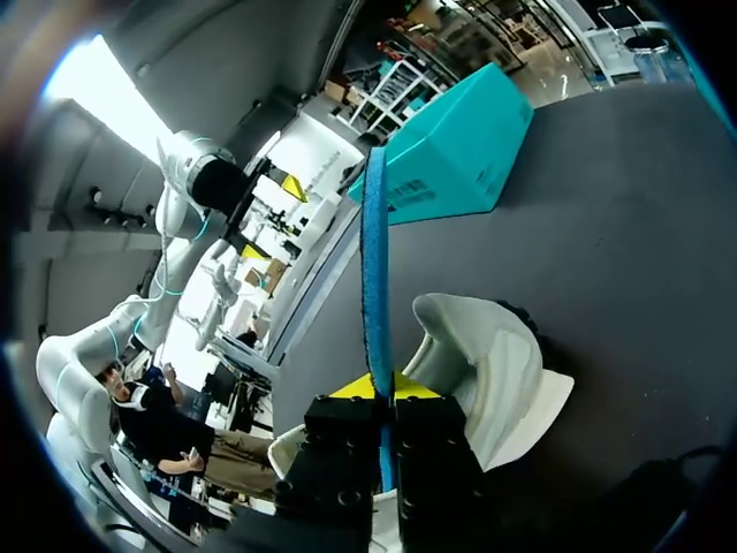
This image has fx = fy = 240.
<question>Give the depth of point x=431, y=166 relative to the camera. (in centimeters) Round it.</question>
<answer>30 cm</answer>
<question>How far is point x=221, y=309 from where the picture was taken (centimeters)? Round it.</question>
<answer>145 cm</answer>
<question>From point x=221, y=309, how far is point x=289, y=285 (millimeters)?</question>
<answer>590 mm</answer>
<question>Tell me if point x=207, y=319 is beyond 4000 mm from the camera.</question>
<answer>No</answer>
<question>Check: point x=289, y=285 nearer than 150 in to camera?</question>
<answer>Yes</answer>
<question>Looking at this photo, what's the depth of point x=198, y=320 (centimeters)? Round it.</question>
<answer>140 cm</answer>
